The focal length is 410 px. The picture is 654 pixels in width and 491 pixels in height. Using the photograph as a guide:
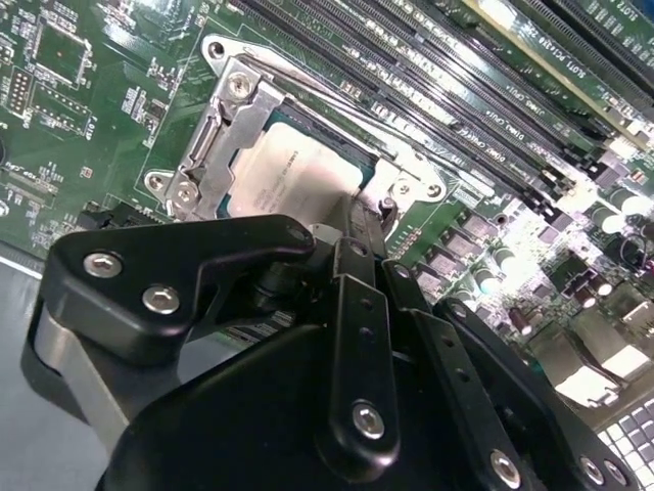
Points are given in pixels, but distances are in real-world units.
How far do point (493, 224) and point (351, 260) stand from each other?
0.273ft

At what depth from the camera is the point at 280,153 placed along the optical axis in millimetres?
148

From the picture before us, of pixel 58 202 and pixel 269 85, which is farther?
pixel 58 202

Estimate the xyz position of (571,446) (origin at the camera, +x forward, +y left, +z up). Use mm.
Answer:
(84, -52, -43)

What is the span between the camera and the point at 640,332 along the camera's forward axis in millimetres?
175

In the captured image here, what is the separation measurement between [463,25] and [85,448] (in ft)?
1.07

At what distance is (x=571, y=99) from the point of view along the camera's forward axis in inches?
5.59

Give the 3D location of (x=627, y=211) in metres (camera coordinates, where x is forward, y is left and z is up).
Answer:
(0.156, -0.118, 0.012)

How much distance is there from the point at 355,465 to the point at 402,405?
2.4 cm

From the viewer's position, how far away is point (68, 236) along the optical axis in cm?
7.5

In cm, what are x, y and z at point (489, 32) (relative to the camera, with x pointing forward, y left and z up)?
(13.3, -5.5, 7.0)

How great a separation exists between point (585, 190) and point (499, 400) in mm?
88

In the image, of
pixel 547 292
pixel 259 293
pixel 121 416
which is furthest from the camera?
pixel 547 292

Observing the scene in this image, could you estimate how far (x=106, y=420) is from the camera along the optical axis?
66 mm

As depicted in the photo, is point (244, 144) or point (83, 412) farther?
point (244, 144)

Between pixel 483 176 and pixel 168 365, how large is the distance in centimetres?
13.4

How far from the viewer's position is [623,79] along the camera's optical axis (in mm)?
133

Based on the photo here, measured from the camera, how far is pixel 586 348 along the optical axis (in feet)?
0.58

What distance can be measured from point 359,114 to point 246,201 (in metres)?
0.05

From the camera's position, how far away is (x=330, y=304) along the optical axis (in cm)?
9.6

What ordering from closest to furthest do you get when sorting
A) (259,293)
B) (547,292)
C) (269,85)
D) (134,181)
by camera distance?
(259,293) → (269,85) → (134,181) → (547,292)

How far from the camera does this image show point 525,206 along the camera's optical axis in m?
0.17
